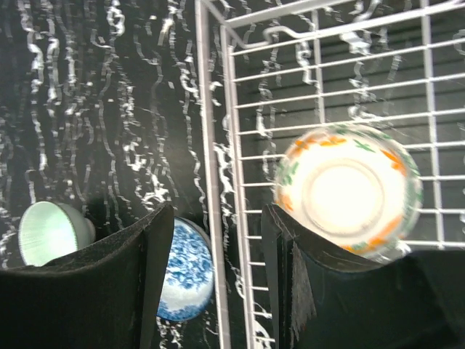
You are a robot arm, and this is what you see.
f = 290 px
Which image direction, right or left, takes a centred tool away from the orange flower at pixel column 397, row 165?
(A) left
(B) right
(A)
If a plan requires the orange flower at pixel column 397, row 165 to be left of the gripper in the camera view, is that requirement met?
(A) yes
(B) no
(B)
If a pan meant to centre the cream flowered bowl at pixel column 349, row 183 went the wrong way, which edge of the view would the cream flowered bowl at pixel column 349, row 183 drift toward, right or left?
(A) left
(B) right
(B)
